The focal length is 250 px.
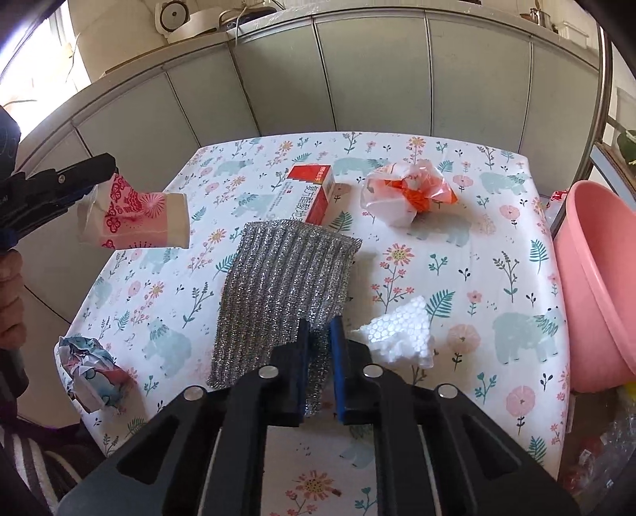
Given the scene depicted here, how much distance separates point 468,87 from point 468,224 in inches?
32.31

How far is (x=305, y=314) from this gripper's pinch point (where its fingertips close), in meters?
0.012

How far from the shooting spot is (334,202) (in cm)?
22.9

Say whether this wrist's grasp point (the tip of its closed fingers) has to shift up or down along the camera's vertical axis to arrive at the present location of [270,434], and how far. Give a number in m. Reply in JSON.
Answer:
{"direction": "down", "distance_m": 0.066}

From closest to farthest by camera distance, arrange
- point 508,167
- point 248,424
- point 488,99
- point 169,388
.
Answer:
point 248,424, point 169,388, point 508,167, point 488,99

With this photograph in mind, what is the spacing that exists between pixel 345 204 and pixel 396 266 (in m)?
0.083

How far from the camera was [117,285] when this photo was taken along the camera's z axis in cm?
22.6

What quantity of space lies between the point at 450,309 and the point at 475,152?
0.208 metres

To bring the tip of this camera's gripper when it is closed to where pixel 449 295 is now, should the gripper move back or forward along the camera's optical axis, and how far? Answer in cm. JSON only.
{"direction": "forward", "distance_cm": 2.2}

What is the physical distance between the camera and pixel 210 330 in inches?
6.68

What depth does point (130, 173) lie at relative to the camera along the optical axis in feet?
1.665

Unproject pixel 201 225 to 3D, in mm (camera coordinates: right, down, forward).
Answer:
(-133, -42, 253)

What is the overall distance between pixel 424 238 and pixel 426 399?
143 mm

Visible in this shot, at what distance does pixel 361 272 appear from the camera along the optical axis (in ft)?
0.580

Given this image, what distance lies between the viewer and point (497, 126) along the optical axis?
25.46 inches

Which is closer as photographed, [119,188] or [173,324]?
[119,188]

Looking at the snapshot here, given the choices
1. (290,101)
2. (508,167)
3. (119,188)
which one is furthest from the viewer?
(290,101)

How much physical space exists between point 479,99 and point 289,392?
3.342 ft

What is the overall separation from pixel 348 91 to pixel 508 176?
2.647ft

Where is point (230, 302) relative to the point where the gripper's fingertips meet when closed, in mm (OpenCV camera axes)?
(-56, -11, 14)

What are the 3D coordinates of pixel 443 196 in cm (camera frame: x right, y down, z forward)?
(9.7, -5.1, 16.8)

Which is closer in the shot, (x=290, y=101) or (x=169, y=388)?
(x=169, y=388)

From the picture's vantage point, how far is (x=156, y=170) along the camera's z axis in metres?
0.593

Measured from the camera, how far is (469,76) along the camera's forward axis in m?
0.546

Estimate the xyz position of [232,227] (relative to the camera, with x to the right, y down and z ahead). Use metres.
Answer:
(-0.088, -0.035, 0.237)

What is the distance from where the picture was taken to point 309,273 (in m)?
0.143
